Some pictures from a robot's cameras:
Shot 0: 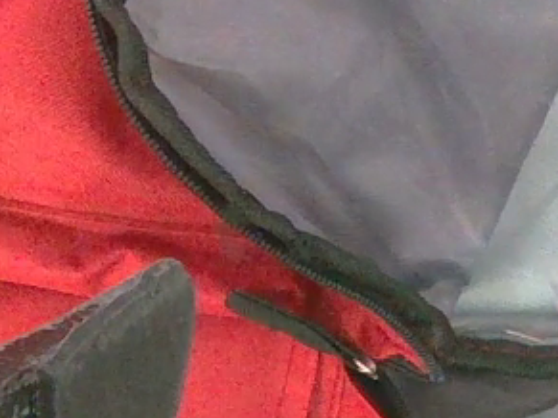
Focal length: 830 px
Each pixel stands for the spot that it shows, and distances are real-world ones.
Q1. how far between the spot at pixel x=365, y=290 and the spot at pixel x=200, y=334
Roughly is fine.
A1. 0.07 m

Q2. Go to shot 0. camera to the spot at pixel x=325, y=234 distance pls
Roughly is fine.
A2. 0.23 m

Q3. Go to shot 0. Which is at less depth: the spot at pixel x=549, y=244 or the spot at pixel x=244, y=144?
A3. the spot at pixel x=244, y=144

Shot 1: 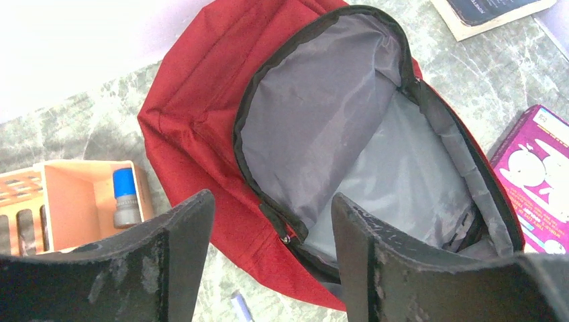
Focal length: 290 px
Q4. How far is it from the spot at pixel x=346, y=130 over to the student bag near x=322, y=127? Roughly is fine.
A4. 0.03 m

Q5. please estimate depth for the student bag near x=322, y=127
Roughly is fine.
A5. 0.33 m

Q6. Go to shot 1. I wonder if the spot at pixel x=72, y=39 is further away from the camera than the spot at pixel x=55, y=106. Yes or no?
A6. no

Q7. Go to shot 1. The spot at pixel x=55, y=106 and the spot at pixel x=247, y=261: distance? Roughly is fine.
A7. 0.31 m

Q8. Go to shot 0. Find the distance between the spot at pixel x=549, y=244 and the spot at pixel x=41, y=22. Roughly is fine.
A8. 0.18 m

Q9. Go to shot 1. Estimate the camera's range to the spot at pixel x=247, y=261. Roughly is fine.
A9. 0.33 m

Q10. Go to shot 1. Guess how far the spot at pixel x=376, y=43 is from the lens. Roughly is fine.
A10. 0.33 m

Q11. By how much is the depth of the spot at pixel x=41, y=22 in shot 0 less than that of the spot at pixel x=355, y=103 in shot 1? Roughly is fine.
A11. 0.07 m

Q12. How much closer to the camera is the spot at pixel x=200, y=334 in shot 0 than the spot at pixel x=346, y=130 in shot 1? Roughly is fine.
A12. 0.05 m

